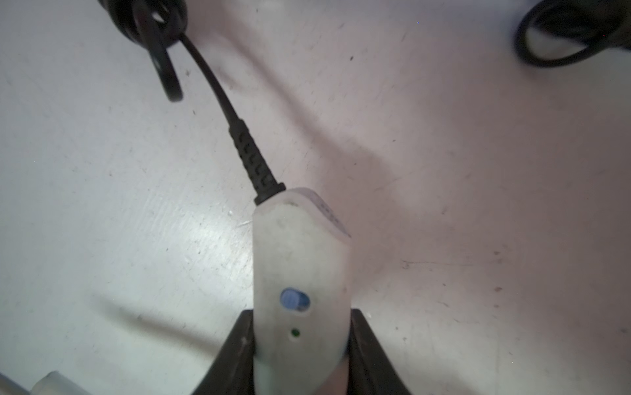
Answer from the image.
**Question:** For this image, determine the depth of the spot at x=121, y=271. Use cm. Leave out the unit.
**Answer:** 13.3

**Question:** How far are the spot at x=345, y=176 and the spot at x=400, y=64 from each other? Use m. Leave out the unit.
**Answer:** 0.062

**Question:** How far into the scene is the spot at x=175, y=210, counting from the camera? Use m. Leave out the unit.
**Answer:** 0.128

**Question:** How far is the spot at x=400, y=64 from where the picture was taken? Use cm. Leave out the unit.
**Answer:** 11.8

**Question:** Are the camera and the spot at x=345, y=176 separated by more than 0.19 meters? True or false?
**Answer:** false

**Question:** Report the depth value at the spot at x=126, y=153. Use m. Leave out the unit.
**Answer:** 0.126

